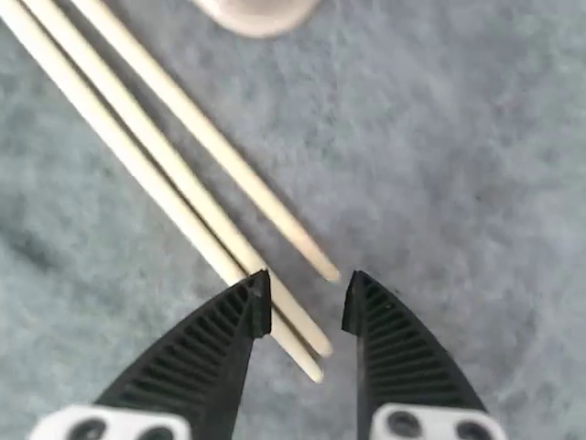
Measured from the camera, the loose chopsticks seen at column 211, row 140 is 118 mm away.
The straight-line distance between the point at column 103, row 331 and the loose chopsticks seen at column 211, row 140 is 66 mm.
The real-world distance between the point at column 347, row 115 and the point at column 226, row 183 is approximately 42 mm.
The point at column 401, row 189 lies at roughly 131 mm from the camera.
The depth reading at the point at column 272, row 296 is 128 mm.
